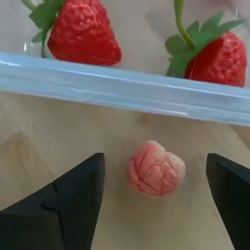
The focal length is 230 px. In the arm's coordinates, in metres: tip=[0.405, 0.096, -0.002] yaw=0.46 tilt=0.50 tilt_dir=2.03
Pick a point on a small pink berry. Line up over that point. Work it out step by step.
Small pink berry: at (155, 176)
Going straight down, the gripper lands at: (163, 163)
Gap right in the picture ~ -0.004 m
Gap up in the picture ~ -0.004 m
Picture right, in the arm's axes = (cos(yaw), sin(yaw)) = (cos(0.46), sin(0.46)) = (0.896, 0.444)
Picture up, in the arm's axes = (-sin(yaw), cos(yaw)) = (-0.444, 0.896)
Move = gap right * picture right + gap up * picture up = -0.004 * (0.896, 0.444) + (-0.004) * (-0.444, 0.896) = (-0.002, -0.005) m
Goal = tip + move = (0.405, 0.096) + (-0.002, -0.005) = (0.403, 0.091) m
Distance to move = sqrt((-0.002)**2 + (-0.005)**2) = 0.005 m
Already lined up (within 0.02 m)? 0.005 < 0.02, so yes
